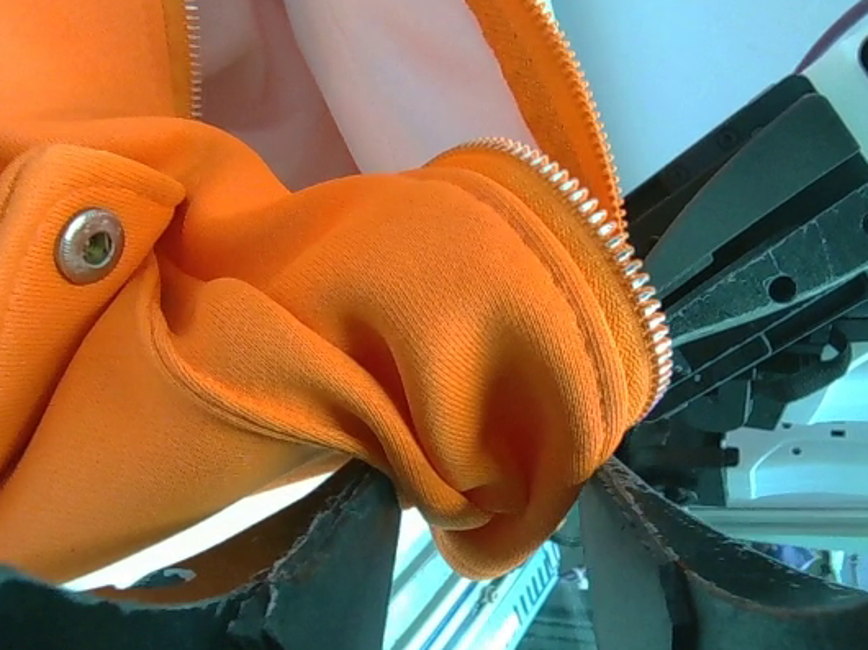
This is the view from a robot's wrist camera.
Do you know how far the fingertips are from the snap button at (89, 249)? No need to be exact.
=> Around 9 cm.
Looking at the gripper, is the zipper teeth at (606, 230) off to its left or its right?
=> Right.
